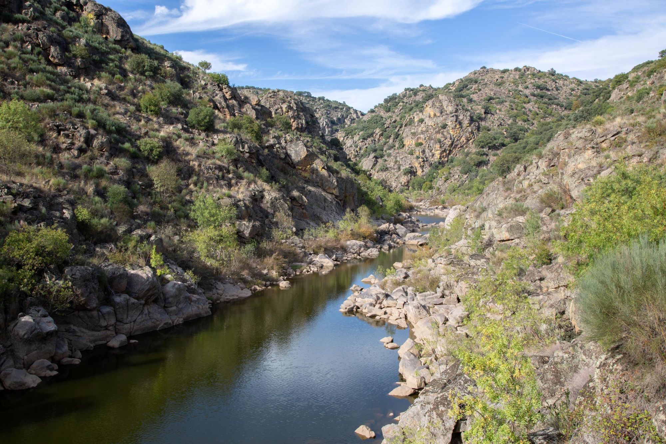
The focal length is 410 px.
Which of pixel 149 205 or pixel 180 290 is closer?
pixel 180 290

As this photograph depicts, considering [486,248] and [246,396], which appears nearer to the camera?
[246,396]

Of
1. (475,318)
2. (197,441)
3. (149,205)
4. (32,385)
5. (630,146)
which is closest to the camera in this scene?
(475,318)

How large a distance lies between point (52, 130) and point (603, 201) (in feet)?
124

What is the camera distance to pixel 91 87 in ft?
137

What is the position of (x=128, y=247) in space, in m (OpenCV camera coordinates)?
(-13.52, 1.67, 27.27)

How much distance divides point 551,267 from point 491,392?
40.8 ft

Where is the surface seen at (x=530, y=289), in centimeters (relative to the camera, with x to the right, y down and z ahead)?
(833, 284, 1742)

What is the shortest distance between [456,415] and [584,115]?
1986 inches

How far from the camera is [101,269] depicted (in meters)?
22.8

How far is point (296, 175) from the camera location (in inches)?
2218

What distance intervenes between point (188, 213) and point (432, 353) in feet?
84.6

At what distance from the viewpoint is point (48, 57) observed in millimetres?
40562

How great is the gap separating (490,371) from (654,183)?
416 inches

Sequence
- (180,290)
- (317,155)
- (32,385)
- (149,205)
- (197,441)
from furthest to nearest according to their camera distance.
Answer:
1. (317,155)
2. (149,205)
3. (180,290)
4. (32,385)
5. (197,441)

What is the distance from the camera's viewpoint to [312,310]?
29609 millimetres

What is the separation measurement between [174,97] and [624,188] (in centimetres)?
4691

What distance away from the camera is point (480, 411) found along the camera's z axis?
8281 mm

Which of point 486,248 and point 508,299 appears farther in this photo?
point 486,248

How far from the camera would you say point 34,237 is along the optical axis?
819 inches

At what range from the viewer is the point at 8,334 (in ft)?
58.1

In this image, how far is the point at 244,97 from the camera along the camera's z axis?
62.5 metres

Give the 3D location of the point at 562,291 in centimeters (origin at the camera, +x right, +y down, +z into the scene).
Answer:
(874, 265, 1572)
